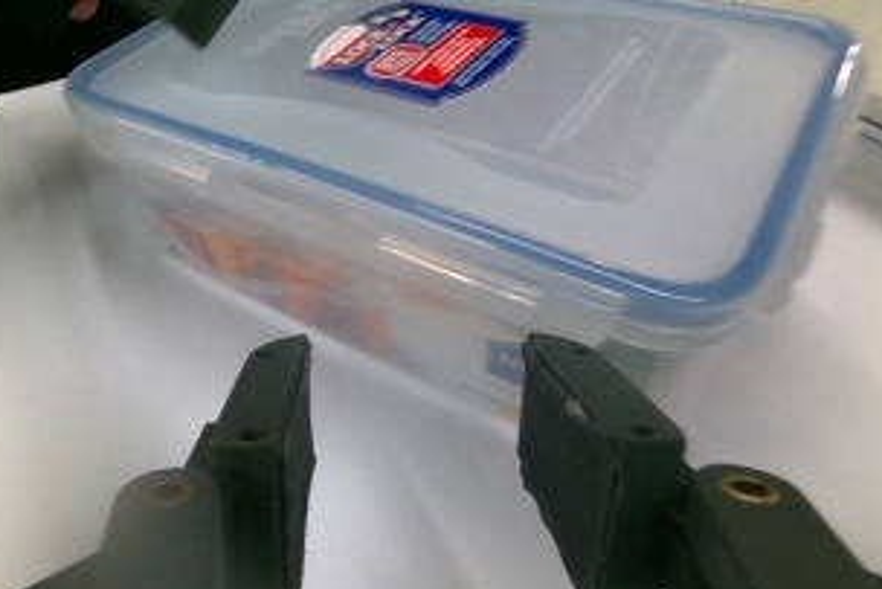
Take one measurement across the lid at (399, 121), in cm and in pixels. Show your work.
Physical size ≈ 19.4 cm
Opposite edges: (70, 80), (807, 172)
Size in the image = √((807 - 70)² + (172 - 80)²) = 743 px
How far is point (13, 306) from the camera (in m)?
0.231
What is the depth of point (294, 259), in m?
0.181
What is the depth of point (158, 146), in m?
0.167
